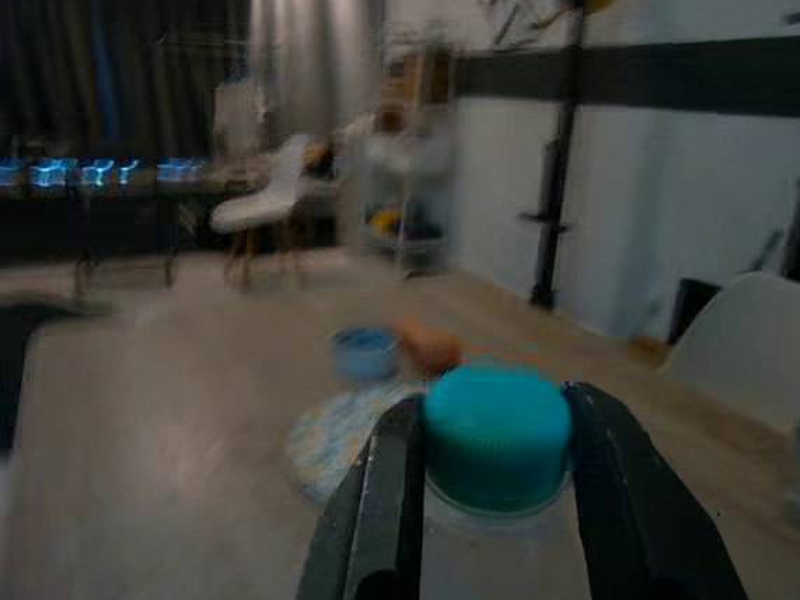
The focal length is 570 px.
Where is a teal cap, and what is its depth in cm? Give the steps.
Position in the image: (496, 429)
Opposite edges: (498, 366), (498, 512)
Size in pixels = 512 - 366 = 146 px
Actual size ≈ 2.6 cm
Distance from the camera = focal length · actual size / size in pixels = 570 · 2.6 / 146 = 10.2 cm
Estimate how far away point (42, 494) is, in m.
0.428
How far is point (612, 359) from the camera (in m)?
0.779
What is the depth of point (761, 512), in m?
0.488
